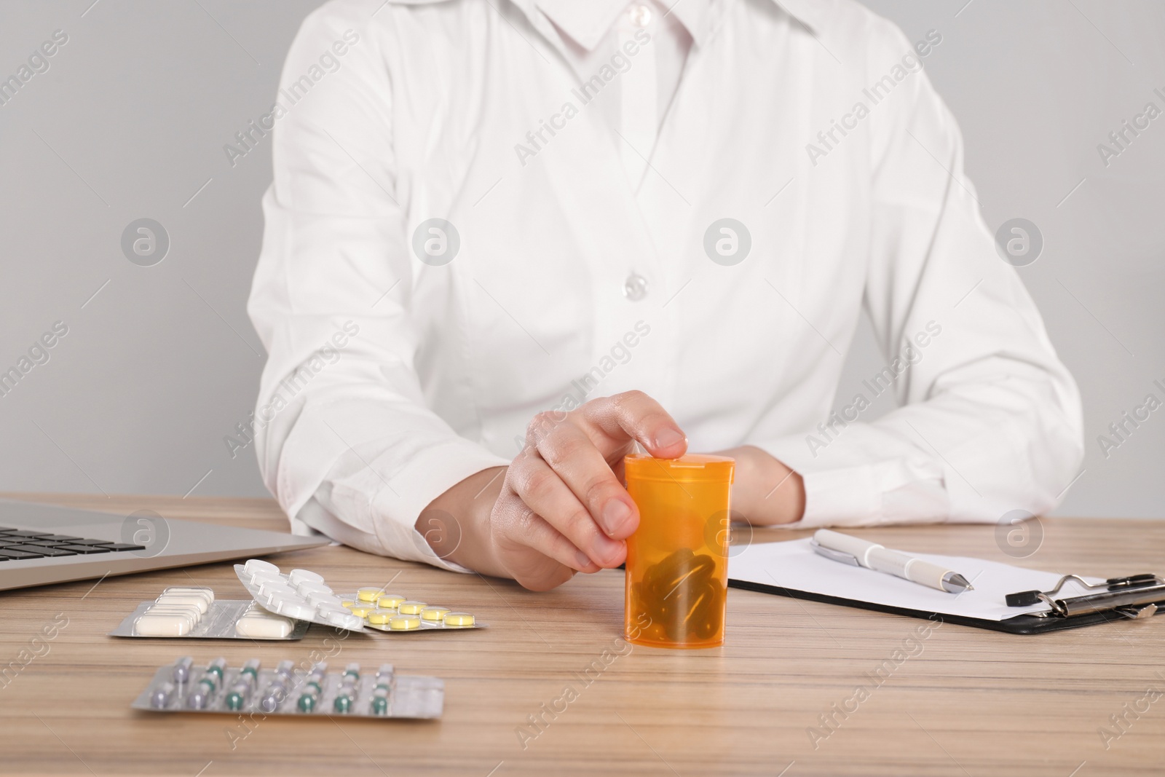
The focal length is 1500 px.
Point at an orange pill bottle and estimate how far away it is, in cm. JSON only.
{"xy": [677, 551], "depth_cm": 54.1}
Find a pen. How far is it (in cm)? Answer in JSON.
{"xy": [887, 561], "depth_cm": 65.9}
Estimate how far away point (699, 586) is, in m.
0.55
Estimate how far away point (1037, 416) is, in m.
0.93
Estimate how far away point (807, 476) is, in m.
0.83
